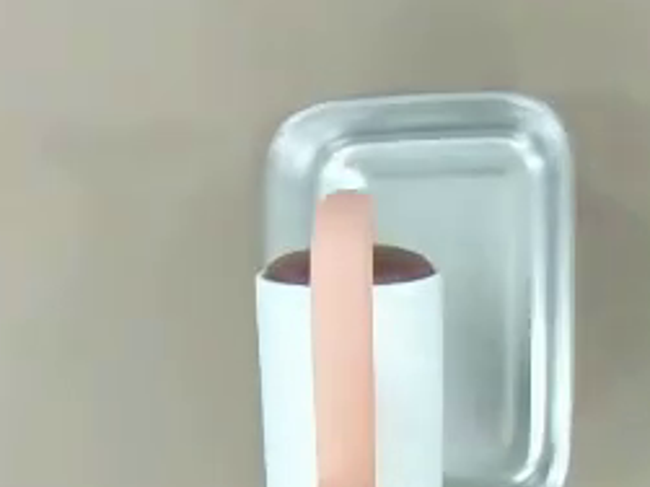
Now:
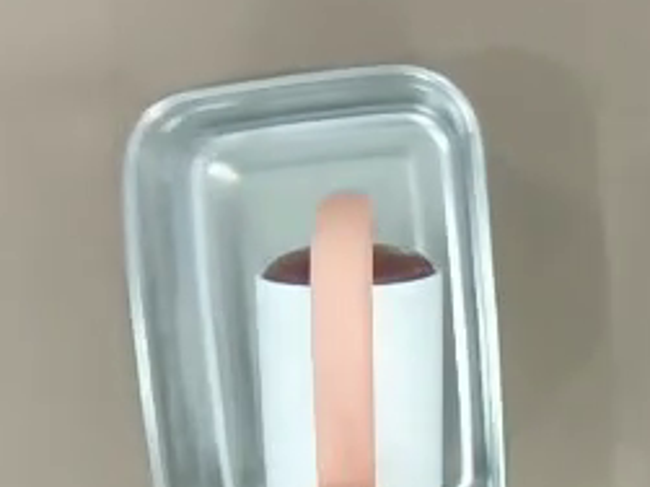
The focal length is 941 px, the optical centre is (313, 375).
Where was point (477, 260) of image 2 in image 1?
[559, 271]
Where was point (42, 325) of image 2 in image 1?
[178, 305]
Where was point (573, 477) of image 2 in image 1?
[628, 468]
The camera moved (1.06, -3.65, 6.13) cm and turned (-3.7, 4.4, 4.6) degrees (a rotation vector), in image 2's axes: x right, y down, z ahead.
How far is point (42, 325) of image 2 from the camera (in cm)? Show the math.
Match in image 1: (178, 305)
Lens distortion: too large to triangulate
Estimated depth ≈ 40.0 cm
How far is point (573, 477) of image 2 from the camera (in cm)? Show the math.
Match in image 1: (628, 468)
Lens distortion: too large to triangulate
Estimated depth ≈ 37.3 cm
